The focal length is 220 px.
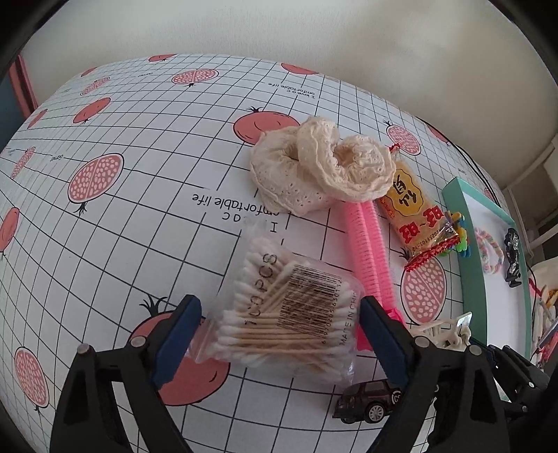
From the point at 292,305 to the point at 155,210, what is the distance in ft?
0.40

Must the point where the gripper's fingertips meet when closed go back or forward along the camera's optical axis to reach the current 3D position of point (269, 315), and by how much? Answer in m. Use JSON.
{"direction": "back", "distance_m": 0.024}

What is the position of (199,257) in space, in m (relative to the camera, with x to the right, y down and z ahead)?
(-0.052, 0.012, 0.137)

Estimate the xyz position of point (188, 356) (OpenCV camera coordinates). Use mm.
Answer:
(-55, 72, 110)

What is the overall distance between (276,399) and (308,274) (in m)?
0.09

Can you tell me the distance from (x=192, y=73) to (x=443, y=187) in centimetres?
40.4

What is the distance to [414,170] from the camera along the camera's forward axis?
0.695 feet

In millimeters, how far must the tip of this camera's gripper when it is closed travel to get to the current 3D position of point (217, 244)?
53

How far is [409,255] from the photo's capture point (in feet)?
0.52

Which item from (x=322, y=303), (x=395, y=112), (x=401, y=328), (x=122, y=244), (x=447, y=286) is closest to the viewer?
(x=401, y=328)

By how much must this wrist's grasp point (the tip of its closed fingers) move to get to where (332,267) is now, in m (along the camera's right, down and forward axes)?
(0.040, -0.015, 0.018)

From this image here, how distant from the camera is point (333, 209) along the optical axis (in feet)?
0.54

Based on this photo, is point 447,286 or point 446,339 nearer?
point 446,339

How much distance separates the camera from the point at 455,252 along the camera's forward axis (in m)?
0.18

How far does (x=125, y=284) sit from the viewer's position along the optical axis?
0.394 feet

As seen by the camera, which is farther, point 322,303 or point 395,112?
point 395,112

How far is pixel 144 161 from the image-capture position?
16.1 centimetres

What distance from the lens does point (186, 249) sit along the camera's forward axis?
5.42 inches

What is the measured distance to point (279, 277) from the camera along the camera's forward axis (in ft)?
0.37

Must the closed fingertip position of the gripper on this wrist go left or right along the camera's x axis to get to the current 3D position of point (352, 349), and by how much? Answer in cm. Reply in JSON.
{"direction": "right", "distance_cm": 4.1}

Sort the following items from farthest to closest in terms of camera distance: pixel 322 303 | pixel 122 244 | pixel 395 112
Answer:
1. pixel 395 112
2. pixel 122 244
3. pixel 322 303

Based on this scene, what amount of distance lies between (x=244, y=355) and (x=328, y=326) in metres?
0.05

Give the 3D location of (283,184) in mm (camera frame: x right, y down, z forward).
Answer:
(4, -38, 142)

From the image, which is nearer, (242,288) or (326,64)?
(242,288)

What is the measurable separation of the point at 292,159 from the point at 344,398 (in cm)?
16.5

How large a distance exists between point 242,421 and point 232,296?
0.284 feet

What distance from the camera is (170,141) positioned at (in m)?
0.17
